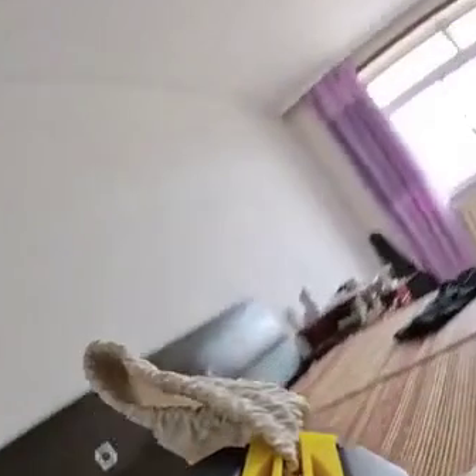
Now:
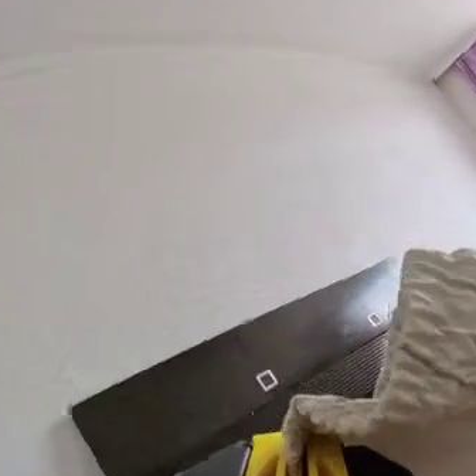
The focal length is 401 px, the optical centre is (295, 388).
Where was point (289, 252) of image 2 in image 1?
[129, 312]
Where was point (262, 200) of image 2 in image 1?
[99, 259]
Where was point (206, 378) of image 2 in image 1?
[51, 457]
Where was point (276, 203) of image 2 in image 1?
[114, 261]
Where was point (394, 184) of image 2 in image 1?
[237, 229]
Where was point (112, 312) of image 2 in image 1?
out of view
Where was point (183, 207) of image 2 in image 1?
[16, 275]
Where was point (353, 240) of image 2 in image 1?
[196, 290]
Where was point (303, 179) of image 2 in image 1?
[142, 233]
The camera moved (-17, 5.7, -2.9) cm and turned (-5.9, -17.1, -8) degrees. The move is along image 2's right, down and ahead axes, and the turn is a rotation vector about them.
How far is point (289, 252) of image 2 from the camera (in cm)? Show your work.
In image 1: (129, 312)
Lens distortion: too large to triangulate
Depth ≈ 242.5 cm
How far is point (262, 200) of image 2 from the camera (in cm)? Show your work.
In image 1: (99, 259)
Lens distortion: too large to triangulate
Depth ≈ 243.5 cm
